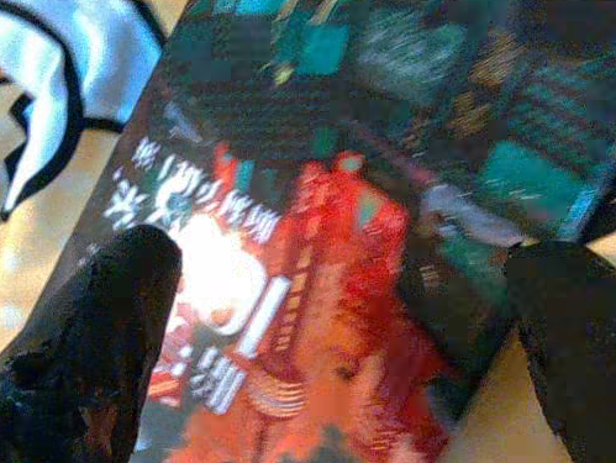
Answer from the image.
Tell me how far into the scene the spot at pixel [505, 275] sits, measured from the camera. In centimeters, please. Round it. 11cm
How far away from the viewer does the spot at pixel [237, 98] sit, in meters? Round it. 0.15m
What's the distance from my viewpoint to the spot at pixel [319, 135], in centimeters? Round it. 14cm
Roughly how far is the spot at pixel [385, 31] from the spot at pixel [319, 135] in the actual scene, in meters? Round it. 0.03m
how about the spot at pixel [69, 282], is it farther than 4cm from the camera Yes
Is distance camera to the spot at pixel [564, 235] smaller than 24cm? Yes
